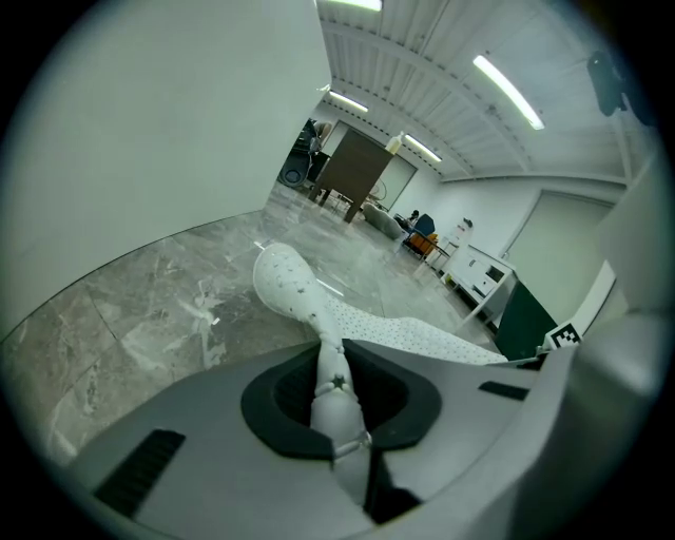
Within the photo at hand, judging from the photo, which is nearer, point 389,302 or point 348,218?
point 389,302

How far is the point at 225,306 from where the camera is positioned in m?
0.204

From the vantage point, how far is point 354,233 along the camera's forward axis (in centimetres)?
122.1

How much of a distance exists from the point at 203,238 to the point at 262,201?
33.8cm

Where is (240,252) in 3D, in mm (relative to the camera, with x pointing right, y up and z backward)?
(-211, 26, -324)

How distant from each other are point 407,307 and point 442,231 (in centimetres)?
434.1

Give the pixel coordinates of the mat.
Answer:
[289, 290]

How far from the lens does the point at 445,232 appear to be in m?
3.694

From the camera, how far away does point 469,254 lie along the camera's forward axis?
207.7cm

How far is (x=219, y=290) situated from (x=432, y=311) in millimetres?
880

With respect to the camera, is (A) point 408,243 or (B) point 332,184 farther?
(A) point 408,243

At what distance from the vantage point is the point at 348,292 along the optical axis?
1.439 feet

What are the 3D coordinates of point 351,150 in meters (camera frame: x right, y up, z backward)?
(0.142, 0.997, -1.207)

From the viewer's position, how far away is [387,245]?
5.850 ft

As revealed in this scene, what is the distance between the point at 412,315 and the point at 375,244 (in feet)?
2.950

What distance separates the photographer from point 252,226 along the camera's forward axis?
0.445 meters

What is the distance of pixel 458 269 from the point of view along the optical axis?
2.191 metres

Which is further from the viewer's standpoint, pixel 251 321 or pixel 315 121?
pixel 315 121
